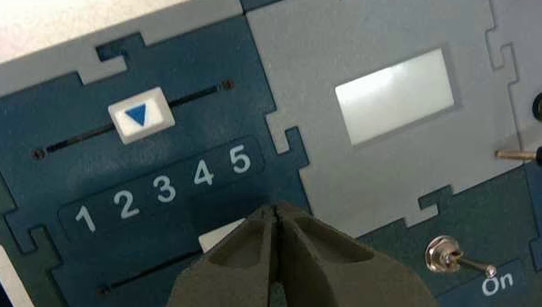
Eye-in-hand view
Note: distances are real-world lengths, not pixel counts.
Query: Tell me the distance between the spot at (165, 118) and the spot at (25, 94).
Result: 1.9 in
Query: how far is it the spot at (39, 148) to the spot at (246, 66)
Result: 3.1 in
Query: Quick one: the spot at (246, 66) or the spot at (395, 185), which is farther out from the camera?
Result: the spot at (395, 185)
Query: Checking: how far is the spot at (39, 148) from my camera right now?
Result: 5.1 in
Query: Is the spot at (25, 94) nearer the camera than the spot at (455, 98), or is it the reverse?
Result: the spot at (25, 94)
